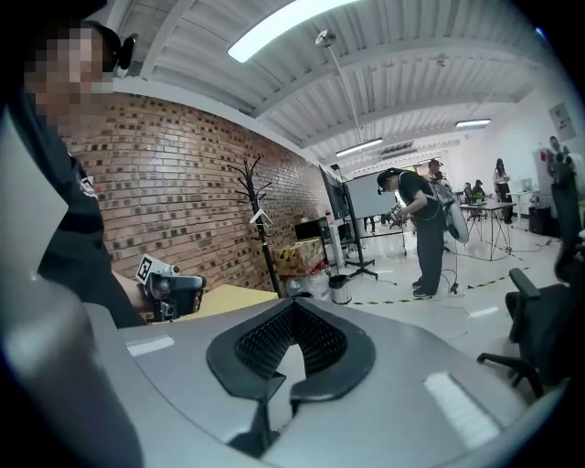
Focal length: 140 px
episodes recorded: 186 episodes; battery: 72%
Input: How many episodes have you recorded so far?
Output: I have recorded 186 episodes so far.
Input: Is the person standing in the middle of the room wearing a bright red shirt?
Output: No, that person is wearing dark clothes.
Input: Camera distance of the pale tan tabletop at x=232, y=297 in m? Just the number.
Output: 0.8
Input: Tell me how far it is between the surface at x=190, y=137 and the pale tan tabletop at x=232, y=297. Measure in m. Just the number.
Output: 1.4
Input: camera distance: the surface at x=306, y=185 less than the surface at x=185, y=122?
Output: Nope.
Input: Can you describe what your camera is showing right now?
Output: A wide, fisheye view of a bright indoor workspace shows a dark gripper-like piece up close, a person at the left edge holding a device, and other people and equipment further back.
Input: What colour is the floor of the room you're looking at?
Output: White or pale grey.
